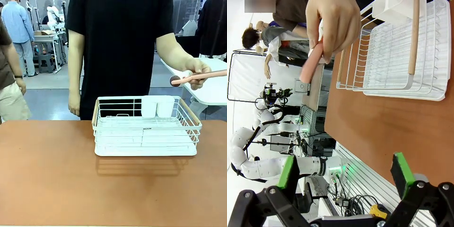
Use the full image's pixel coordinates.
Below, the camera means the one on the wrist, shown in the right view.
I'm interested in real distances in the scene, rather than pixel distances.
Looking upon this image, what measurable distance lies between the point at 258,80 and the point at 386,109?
325.6cm

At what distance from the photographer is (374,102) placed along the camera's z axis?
69.6 cm

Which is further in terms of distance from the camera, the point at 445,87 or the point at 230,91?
the point at 230,91

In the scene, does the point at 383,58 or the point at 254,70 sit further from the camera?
the point at 254,70

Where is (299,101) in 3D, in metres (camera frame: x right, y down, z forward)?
(-0.851, -0.249, 3.449)

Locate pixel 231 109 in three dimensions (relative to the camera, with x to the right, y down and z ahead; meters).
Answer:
(-2.329, -0.105, 3.146)

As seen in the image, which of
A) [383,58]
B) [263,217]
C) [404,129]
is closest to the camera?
[263,217]

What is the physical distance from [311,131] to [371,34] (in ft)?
5.38

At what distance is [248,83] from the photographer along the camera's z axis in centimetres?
315.5

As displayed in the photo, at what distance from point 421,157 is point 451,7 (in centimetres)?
45.4

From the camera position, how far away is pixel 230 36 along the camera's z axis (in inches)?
114.79

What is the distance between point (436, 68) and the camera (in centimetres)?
41.5

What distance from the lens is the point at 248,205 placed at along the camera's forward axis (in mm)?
79

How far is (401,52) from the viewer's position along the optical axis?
561 mm

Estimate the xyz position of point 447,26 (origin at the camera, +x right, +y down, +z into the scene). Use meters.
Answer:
(0.284, -0.235, 0.353)

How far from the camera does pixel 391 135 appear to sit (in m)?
0.58

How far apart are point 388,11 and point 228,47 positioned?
3.75 m

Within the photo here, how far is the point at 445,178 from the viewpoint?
13.93 inches

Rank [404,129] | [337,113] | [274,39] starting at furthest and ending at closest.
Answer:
[274,39]
[337,113]
[404,129]

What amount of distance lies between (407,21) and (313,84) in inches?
81.48

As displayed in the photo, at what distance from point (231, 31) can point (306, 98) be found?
241.9 centimetres

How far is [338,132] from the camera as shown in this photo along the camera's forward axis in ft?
3.27

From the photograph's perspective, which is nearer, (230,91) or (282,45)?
(282,45)
